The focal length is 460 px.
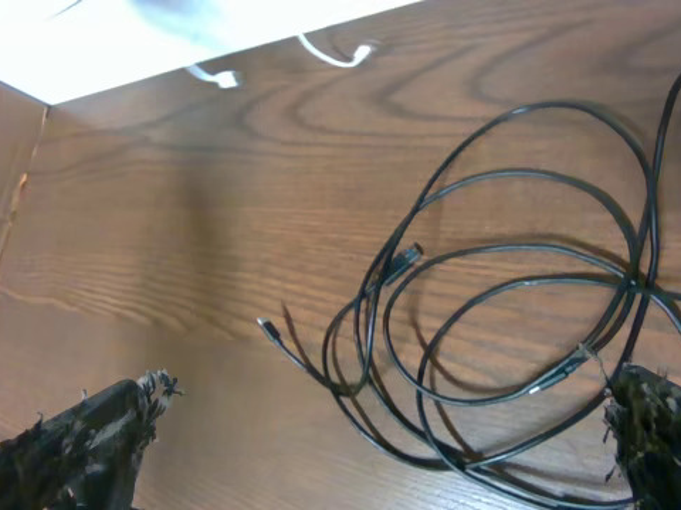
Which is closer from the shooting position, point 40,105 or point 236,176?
point 236,176

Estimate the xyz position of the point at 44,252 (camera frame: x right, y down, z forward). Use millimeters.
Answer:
(-456, -3, 734)

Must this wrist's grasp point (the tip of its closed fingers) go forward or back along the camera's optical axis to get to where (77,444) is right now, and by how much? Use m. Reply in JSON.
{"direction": "back", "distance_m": 0.018}

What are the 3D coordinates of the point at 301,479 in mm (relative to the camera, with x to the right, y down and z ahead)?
(-32, 189, 389)

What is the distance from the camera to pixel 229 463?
435mm

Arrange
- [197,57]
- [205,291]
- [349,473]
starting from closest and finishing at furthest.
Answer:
[349,473]
[205,291]
[197,57]

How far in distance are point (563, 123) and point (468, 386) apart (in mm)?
210

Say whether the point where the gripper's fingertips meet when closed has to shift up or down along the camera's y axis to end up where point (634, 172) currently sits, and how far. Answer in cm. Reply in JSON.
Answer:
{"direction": "up", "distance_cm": 9.1}

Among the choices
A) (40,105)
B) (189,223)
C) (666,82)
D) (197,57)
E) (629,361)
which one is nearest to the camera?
(629,361)

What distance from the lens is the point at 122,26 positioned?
586 millimetres

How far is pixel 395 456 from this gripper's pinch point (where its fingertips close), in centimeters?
28.2

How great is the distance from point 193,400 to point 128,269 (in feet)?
0.700

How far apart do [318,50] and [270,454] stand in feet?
1.364

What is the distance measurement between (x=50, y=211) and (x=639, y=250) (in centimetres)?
81.2

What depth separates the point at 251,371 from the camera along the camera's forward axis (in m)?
0.447

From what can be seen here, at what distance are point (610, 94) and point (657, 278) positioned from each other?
14.0 centimetres

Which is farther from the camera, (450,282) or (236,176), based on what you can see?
(236,176)

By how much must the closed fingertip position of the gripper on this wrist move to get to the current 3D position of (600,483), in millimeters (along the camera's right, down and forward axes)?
(155, 107, 178)

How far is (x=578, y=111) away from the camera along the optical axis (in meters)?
0.335

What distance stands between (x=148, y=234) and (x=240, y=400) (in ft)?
0.875

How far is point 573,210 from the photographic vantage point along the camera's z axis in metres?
0.320

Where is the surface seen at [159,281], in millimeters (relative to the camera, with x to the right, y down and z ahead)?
(-214, 31, 560)

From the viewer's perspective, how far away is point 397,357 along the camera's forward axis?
1.203 ft

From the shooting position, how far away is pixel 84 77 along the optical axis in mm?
737

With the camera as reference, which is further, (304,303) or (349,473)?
(304,303)

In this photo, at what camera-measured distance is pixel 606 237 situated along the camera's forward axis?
304 mm

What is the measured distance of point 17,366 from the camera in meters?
0.694
